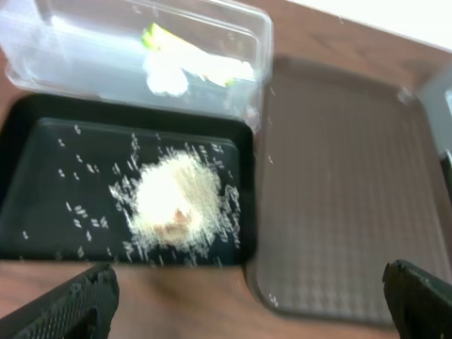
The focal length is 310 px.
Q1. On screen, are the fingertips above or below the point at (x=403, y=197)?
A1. below

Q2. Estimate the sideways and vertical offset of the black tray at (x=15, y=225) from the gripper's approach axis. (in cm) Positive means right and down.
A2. (-23.3, 11.0)

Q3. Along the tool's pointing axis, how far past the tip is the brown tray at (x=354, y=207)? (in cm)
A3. 28.1

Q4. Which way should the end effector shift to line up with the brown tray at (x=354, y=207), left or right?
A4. right

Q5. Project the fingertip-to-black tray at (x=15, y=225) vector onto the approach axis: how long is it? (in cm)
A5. 17.5

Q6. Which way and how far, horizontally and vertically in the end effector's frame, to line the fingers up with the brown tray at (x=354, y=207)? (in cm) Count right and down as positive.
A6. (14.3, 15.6)

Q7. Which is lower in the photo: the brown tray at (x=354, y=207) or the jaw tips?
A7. the jaw tips

